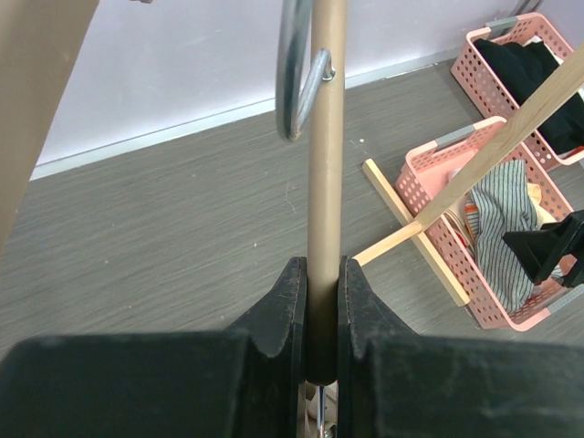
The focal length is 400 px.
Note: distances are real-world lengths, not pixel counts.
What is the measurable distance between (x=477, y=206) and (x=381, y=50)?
35.0 centimetres

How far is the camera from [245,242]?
1.939 ft

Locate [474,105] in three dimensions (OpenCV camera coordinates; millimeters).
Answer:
(355, -221, 737)

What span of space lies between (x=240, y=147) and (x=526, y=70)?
0.54 meters

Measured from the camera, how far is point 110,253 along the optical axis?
56.6cm

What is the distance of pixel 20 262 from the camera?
1.800 ft

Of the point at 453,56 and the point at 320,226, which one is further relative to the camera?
the point at 453,56

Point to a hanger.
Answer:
[325, 182]

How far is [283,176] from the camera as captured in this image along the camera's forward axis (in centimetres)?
63.8

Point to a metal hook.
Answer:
[294,73]

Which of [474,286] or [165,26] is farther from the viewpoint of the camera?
[474,286]

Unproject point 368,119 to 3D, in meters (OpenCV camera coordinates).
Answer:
(0.137, -0.177, 0.698)

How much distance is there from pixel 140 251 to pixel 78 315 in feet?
0.36

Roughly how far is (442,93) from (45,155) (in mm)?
679

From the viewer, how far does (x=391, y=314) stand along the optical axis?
0.09 meters

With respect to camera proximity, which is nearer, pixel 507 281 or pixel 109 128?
pixel 507 281

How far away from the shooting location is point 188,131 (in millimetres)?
650

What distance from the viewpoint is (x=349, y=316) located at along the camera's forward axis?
0.09 meters

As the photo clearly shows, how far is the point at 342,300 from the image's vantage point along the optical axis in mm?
99
